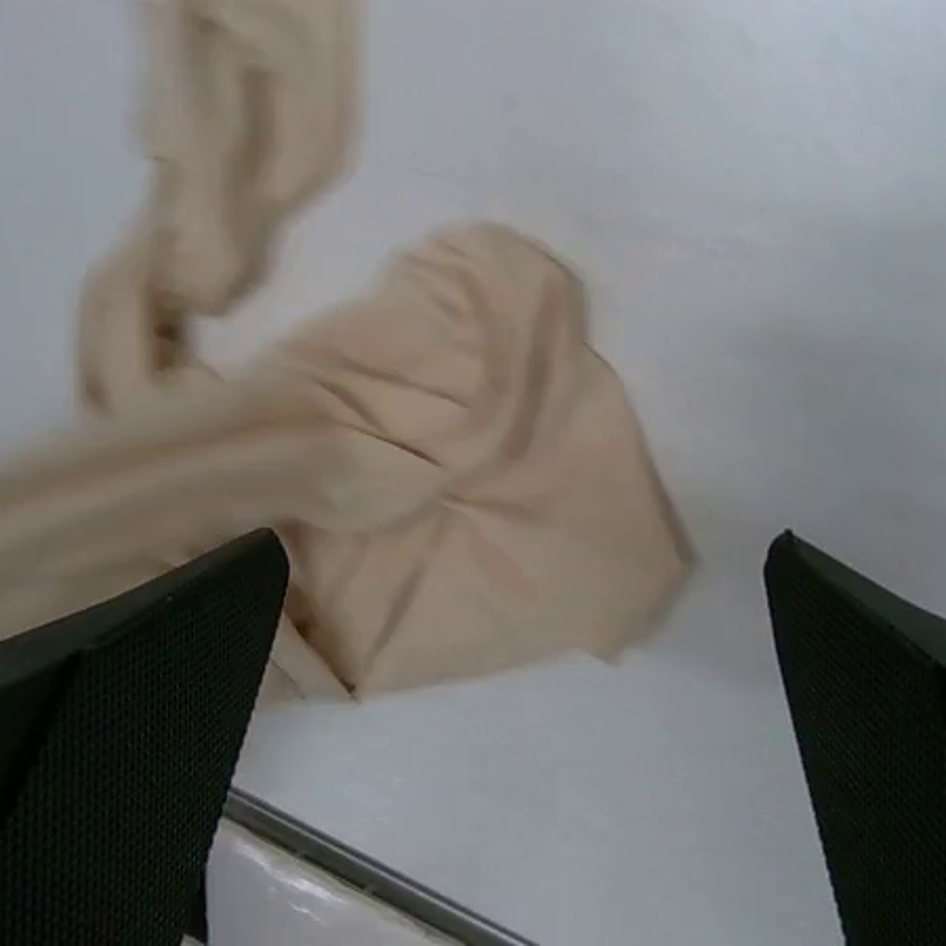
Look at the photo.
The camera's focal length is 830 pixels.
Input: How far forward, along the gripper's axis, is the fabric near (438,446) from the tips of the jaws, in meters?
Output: About 0.167 meters
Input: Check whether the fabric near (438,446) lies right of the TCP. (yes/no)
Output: No
